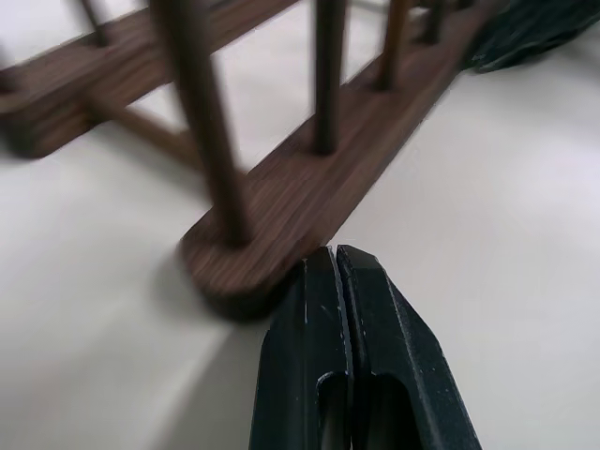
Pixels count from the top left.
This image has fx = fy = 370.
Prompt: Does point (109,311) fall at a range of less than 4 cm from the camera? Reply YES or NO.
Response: NO

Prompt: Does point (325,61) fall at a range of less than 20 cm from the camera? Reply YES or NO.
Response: YES

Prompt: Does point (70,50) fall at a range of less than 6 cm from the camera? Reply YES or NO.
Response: NO

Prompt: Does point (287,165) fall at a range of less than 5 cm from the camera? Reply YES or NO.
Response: NO

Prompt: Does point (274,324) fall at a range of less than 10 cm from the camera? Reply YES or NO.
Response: YES

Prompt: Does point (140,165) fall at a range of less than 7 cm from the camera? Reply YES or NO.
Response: NO

